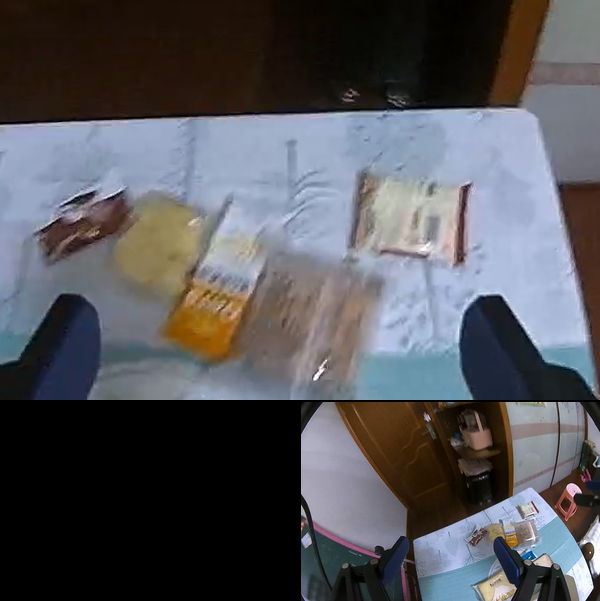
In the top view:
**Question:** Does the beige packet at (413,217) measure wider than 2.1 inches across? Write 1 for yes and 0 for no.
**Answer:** 1

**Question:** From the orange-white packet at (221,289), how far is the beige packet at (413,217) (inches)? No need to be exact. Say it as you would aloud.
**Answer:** Six inches

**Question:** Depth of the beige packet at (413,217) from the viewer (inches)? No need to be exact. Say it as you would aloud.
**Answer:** Eighteen inches

